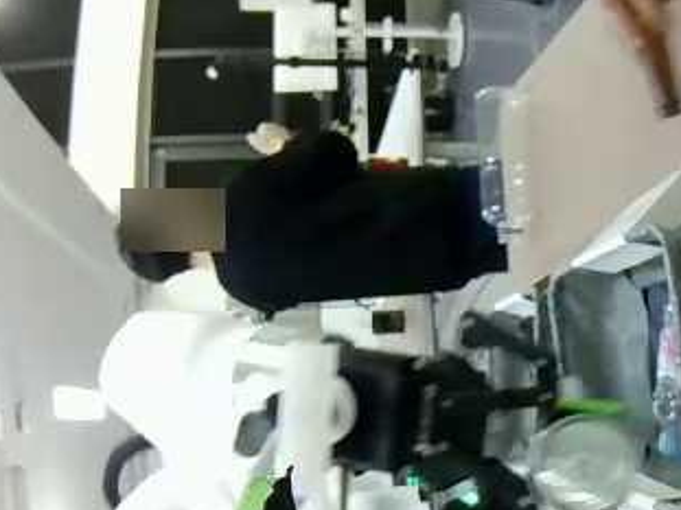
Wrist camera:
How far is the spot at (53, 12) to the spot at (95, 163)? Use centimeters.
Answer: 110.8 cm
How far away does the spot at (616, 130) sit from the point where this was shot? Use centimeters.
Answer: 81.8 cm
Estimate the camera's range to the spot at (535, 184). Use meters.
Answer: 1.080 m
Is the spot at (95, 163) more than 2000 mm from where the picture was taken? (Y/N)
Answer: Y
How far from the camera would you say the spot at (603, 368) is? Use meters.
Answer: 0.760 m
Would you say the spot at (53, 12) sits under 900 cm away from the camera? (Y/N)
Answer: Y
